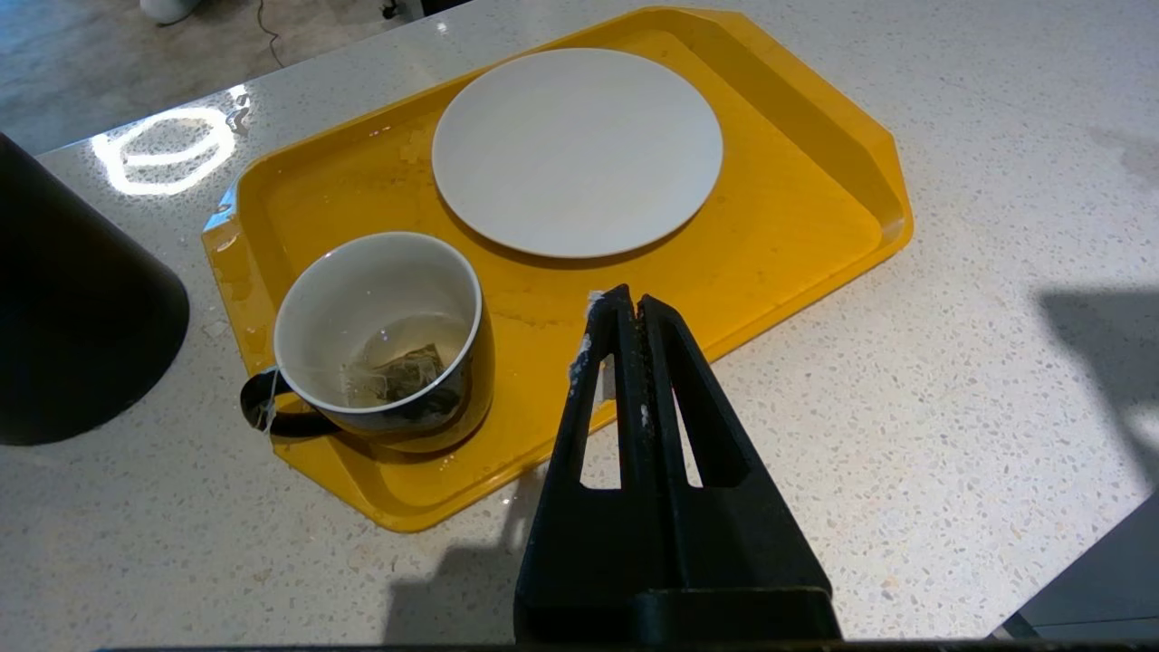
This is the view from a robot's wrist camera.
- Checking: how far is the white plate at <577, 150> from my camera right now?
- 42.6 centimetres.
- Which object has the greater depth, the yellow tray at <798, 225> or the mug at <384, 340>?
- The yellow tray.
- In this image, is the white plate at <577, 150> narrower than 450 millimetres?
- Yes.
